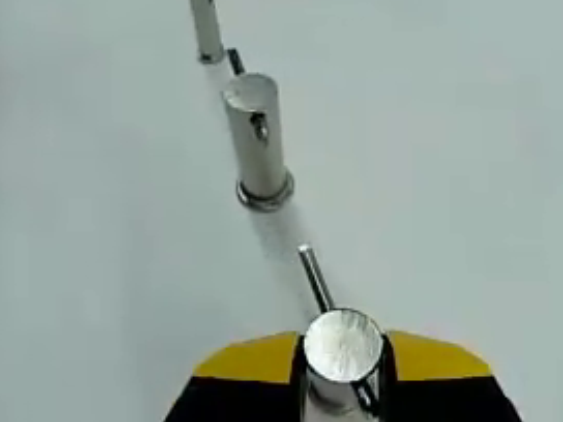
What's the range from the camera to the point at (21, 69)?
263 mm or so.

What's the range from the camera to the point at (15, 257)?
193 mm or so.

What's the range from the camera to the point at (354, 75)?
238 mm or so.

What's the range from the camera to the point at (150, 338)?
173 mm or so.

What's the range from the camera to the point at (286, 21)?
265 mm or so.

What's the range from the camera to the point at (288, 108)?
228 mm or so.

